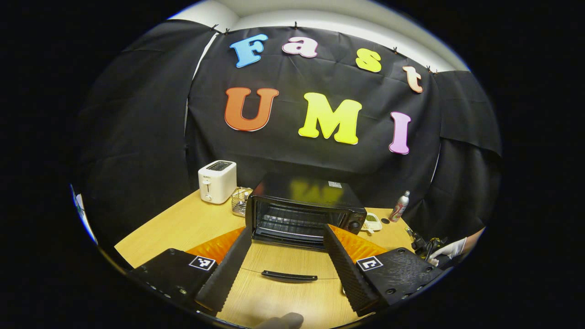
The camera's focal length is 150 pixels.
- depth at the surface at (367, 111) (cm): 67.5
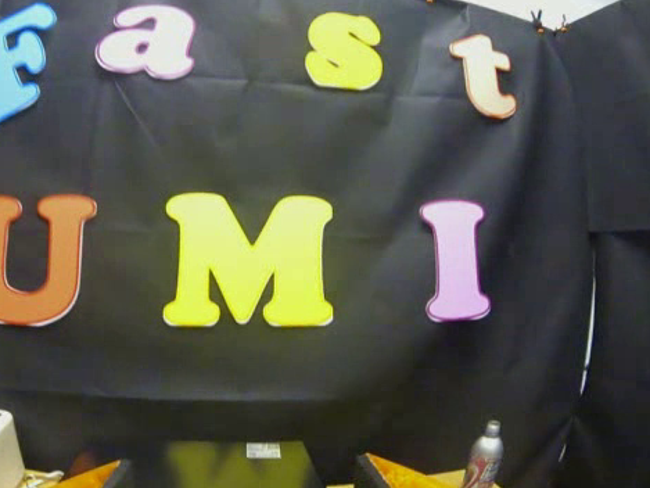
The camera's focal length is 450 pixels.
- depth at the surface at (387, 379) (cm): 84.4
